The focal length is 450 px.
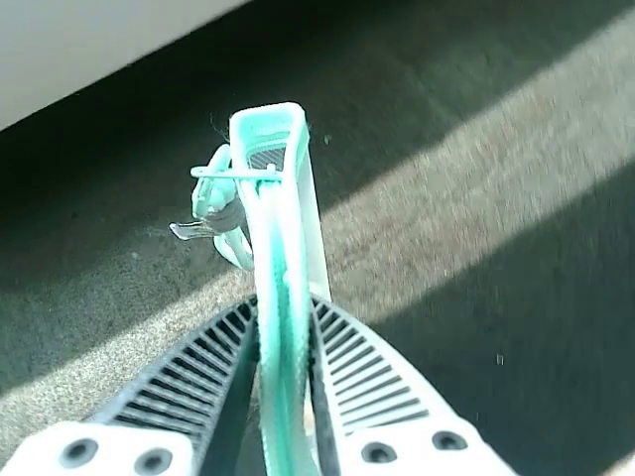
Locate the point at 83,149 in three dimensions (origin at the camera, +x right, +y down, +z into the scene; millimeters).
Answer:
(-228, -86, 438)

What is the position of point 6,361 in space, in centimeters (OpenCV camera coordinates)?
(-24.1, 9.6, 34.7)

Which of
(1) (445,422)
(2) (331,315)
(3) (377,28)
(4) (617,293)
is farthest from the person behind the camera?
(3) (377,28)

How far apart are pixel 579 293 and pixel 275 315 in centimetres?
30.2

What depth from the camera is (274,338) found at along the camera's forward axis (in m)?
0.117

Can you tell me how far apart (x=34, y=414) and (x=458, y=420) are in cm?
35.2

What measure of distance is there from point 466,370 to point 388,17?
1.224 ft

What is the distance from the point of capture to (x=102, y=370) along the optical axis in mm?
337

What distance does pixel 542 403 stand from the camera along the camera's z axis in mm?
309

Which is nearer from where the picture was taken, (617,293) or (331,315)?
(331,315)

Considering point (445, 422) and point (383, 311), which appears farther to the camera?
point (383, 311)

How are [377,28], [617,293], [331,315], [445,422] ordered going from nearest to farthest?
[445,422] < [331,315] < [617,293] < [377,28]

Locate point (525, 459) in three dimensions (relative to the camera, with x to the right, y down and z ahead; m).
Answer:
(0.136, 0.146, 0.295)

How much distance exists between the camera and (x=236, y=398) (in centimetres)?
10.3

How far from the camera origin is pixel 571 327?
0.328 m

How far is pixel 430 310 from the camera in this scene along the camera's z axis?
0.344 meters

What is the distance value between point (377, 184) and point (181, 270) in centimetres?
18.2

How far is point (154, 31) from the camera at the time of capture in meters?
0.433

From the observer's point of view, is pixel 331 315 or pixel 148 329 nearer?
pixel 331 315

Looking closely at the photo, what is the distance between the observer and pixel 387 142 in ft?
1.357

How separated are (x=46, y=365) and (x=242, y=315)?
0.970 ft

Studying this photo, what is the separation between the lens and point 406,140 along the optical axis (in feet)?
1.353
